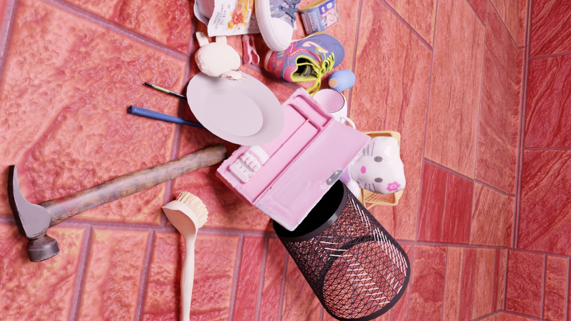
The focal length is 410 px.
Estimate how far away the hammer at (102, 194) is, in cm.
60.1
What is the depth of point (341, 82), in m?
0.914
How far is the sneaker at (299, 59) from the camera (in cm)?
85.6
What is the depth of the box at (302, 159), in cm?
72.2
